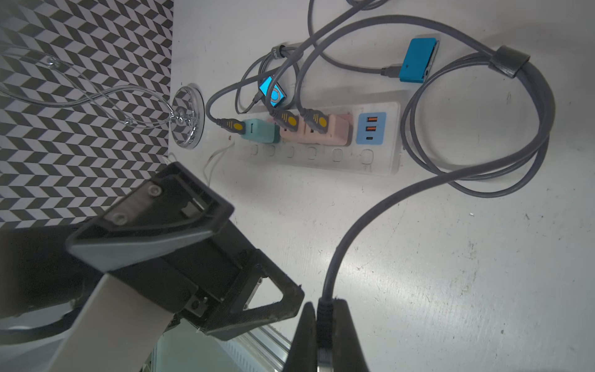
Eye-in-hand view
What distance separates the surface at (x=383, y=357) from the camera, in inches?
10.0 in
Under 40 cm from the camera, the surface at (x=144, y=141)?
nope
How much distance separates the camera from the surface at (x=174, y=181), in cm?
13.4 cm
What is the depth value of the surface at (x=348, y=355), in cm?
5.9 cm
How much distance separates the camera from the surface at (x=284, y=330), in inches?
14.0 in
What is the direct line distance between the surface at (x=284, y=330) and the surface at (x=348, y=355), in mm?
352 mm
